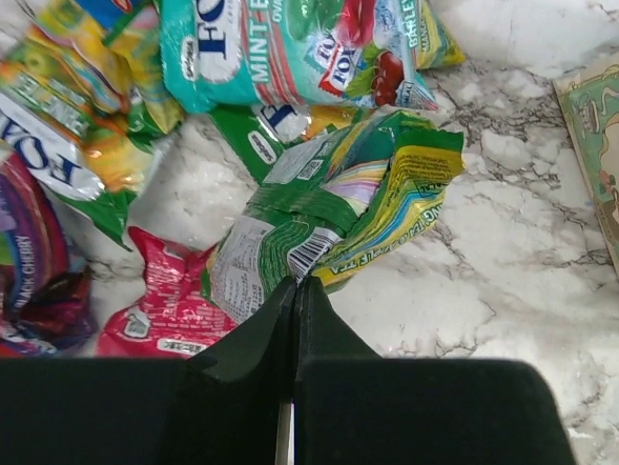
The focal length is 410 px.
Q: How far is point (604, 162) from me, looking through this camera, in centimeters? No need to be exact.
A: ~26 cm
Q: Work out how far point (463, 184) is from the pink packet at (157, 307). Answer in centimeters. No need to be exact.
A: ~22 cm
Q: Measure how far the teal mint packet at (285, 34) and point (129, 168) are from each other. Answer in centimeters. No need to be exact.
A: ~11 cm
